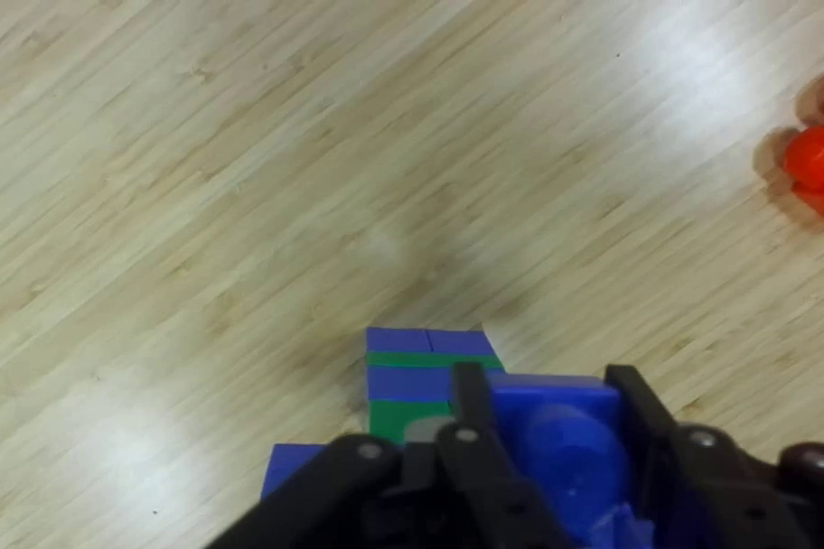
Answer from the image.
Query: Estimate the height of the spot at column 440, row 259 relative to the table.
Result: ~0.0 centimeters.
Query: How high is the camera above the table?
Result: ~33.3 centimeters.
